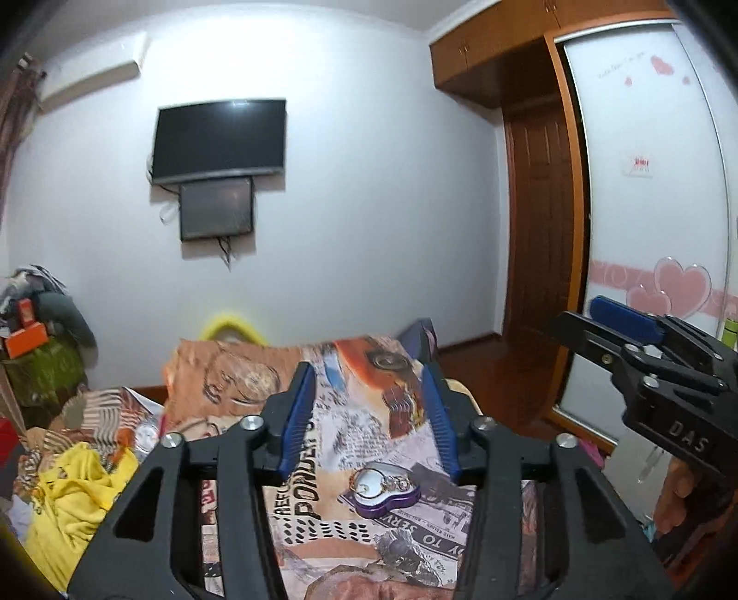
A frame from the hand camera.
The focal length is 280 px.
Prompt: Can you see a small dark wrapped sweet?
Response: No.

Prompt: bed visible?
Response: Yes.

